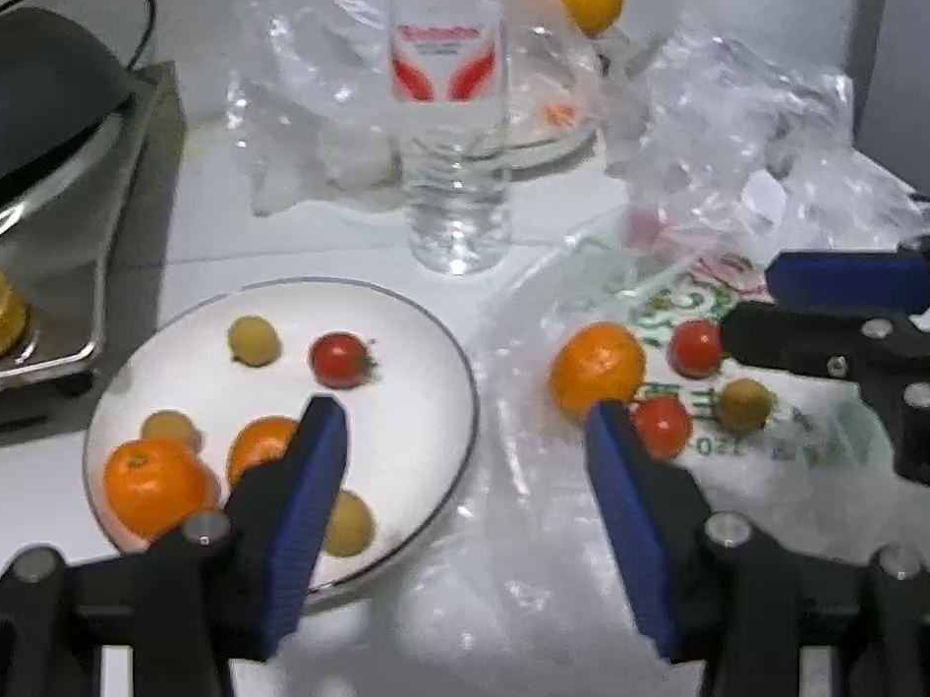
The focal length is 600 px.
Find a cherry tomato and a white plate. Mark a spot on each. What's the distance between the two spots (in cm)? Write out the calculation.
Cherry tomato: pixel (340, 359), depth ≈ 27.2 cm
White plate: pixel (436, 357), depth ≈ 27.4 cm
Offset across the image ≈ 4.4 cm
Depth offset = 27.4 - 27.2 = 0.2 cm
Straight-line distance = √(offset across the image² + depth offset²) = √(4.4² + 0.2²) = 4.4 cm
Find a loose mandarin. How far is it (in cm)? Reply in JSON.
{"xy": [599, 372], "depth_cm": 24.5}
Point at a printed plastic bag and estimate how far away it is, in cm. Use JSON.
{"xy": [781, 445], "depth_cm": 24.5}
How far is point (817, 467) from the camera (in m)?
0.23
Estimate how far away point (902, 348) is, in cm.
10.2
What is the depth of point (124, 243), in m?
0.41
